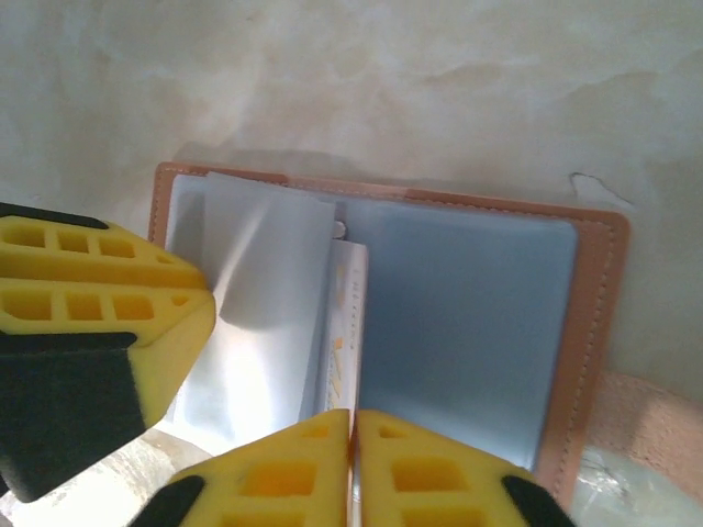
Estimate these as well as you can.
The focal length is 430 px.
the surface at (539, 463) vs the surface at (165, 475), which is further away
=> the surface at (165, 475)
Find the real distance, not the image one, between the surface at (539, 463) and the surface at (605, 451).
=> 0.018 m
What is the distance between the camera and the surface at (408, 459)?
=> 0.070 m
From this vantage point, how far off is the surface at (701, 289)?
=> 0.106 m
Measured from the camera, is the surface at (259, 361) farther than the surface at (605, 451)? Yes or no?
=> yes
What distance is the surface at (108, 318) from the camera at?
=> 0.108 m
